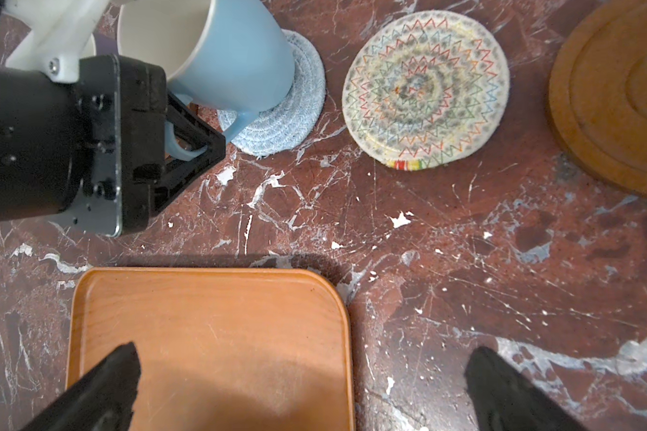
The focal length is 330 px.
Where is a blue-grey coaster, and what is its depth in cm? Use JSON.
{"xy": [282, 125], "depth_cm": 27.3}
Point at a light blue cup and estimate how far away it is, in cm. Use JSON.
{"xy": [207, 48], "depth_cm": 17.8}
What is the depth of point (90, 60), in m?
0.132
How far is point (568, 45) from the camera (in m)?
0.188
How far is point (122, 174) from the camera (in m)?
0.128
